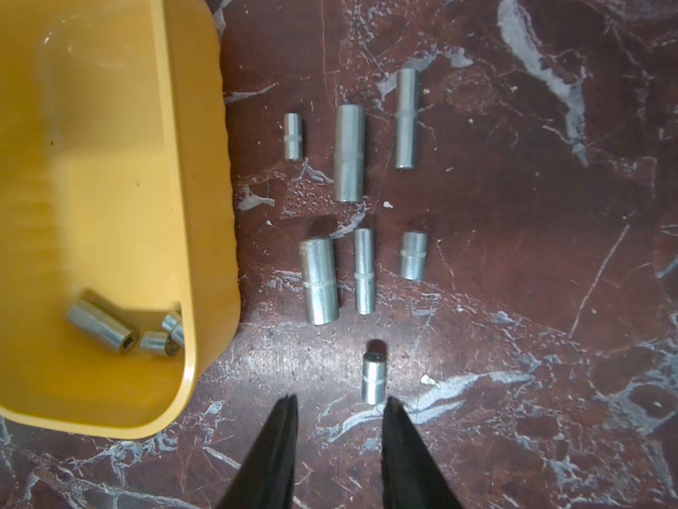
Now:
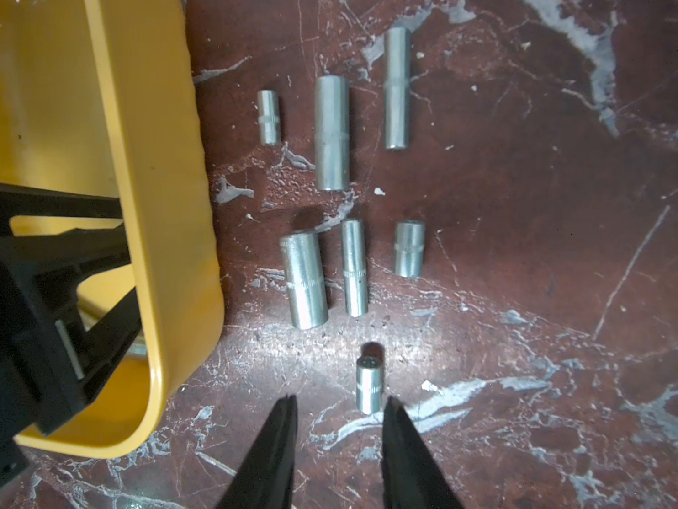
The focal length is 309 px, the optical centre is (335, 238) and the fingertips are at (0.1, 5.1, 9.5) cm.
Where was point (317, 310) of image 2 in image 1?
[330, 308]
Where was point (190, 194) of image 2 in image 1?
[218, 200]
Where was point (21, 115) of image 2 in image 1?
[54, 123]
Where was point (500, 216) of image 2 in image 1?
[491, 229]
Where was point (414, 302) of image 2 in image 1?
[415, 303]
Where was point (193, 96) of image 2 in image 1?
[224, 114]
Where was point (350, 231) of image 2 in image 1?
[362, 238]
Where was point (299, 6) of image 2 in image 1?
[323, 44]
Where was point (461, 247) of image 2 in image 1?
[458, 255]
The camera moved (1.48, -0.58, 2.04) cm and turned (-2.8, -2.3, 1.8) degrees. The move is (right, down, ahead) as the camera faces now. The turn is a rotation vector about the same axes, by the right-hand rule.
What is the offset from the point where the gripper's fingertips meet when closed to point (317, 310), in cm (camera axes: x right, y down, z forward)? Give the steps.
Same point in image 1: (330, 308)
Lens distortion: small
Without the rotation = (330, 308) rotated by (2.8, 2.3, -1.8) degrees = (344, 292)
Shift in x = 344 - 317 = 27 px
Pixels from centre = 344 - 335 = 9 px
Depth = (focal length * move right - pixels from centre * move ahead) / shift = (309 * 1.48 - 9 * 2.04) / 27 = (457.32 - 18.36) / 27 = 438.96 / 27 = 16.3 cm
Right of the camera ~ -1.0 cm
Down from the camera ~ 3.5 cm
Offset = (right, down, depth) - fingertips = (-1.0, 3.5, 16.3) - (0.1, 5.1, 9.5) = (-1.1, -1.6, 6.8) cm
Between the fingers? no
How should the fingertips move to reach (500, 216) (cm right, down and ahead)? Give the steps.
Same point in image 1: (491, 229)
Lens distortion: small
Without the rotation = (491, 229) rotated by (2.8, 2.3, -1.8) degrees = (507, 208)
Shift in y = 208 - 216 = -8 px, too small to triangulate
Depth ~ 14.5 cm
Right of the camera = (x - centre x) * depth / focal length = (500 - 335) * 14.5 / 309 = 7.7 cm
Down from the camera = (y - centre y) * depth / focal length = (216 - 238) * 14.5 / 309 = -1.0 cm
Offset = (right, down, depth) - fingertips = (7.7, -1.0, 14.5) - (0.1, 5.1, 9.5) = (7.6, -6.1, 5.0) cm
Between the fingers? no
